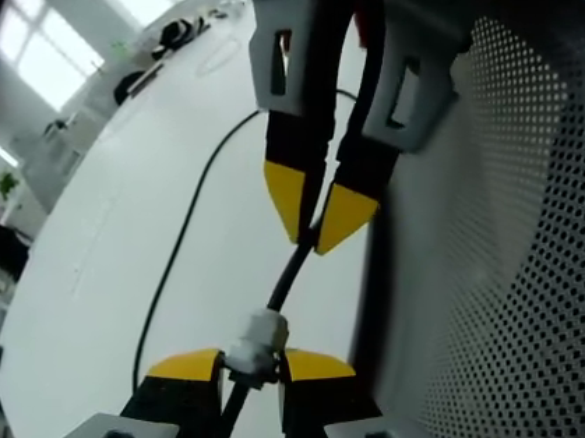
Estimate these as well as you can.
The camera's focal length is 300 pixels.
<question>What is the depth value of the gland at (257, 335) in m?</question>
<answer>0.106 meters.</answer>
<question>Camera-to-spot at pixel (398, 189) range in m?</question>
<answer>0.298 meters.</answer>
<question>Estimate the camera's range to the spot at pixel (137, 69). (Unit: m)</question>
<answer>1.447 meters.</answer>
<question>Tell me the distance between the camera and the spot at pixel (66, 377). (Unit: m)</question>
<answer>0.357 meters.</answer>
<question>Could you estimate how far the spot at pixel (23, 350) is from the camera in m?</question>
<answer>0.478 meters.</answer>
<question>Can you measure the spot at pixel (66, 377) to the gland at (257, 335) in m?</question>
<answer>0.521 meters.</answer>
